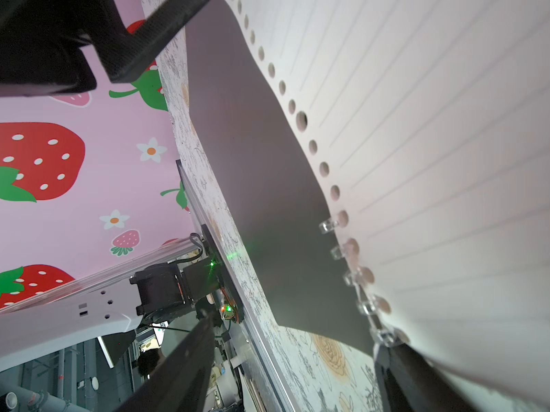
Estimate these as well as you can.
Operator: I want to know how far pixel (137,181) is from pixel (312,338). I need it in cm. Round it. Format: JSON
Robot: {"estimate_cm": 57}
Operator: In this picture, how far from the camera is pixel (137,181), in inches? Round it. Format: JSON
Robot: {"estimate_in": 23}
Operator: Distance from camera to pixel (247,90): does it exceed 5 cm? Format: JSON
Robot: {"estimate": true}
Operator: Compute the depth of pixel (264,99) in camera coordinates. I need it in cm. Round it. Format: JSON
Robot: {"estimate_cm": 10}
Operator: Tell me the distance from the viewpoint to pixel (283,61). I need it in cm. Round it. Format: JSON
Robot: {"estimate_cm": 8}
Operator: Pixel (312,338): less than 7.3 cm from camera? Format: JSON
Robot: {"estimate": false}
